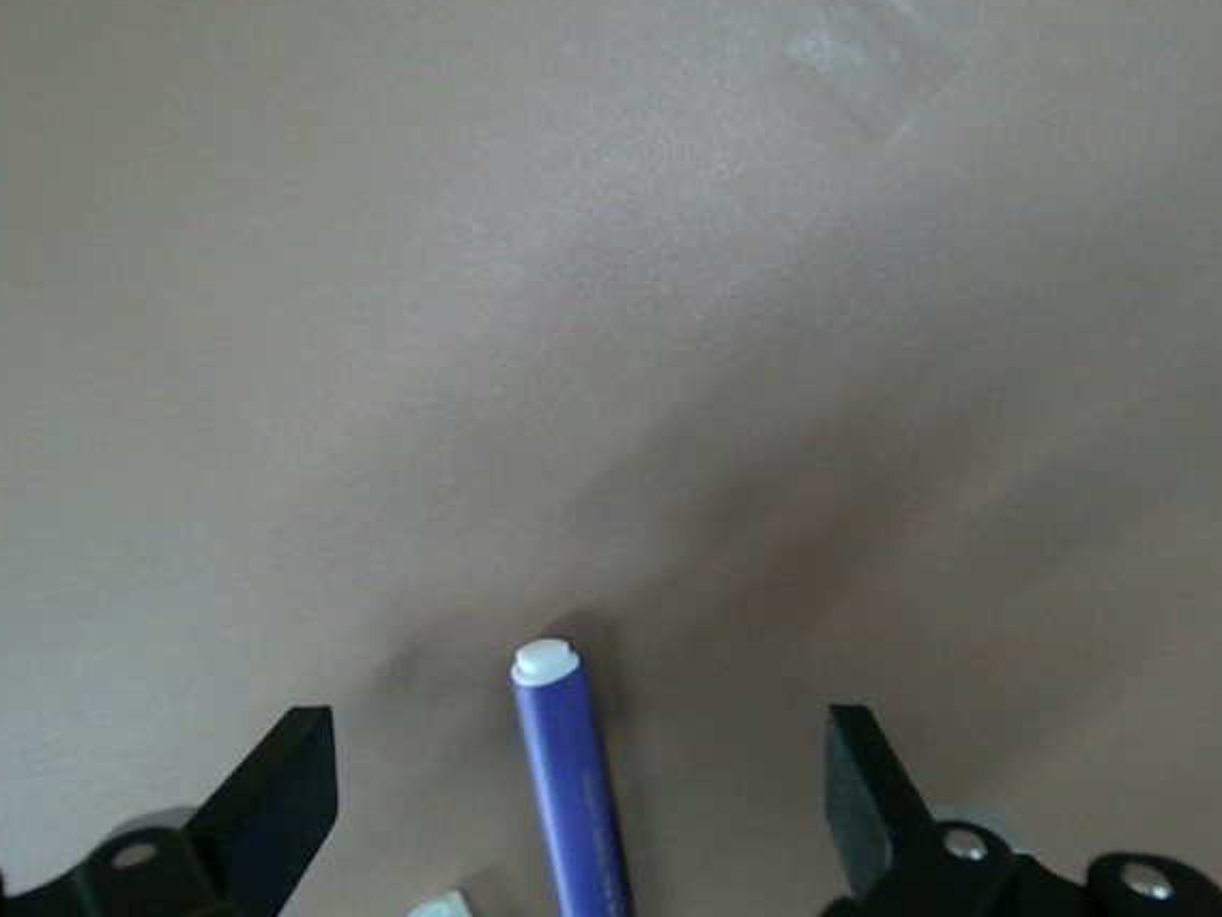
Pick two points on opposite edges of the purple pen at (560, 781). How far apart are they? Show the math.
Actual size: about 1.5 cm
Endpoints: (534, 787), (603, 773)
Size in pixels = sqrt((603 - 534)^2 + (787 - 773)^2) = 70 px
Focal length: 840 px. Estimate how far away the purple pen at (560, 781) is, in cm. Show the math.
Depth = focal length * actual size / size in pixels = 840 * 1.5 / 70 = 18.0 cm
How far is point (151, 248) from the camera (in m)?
0.169
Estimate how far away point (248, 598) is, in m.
0.178
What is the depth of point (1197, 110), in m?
0.154
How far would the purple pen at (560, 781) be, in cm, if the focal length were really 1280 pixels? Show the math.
Depth = focal length * actual size / size in pixels = 1280 * 1.5 / 70 = 27.4 cm
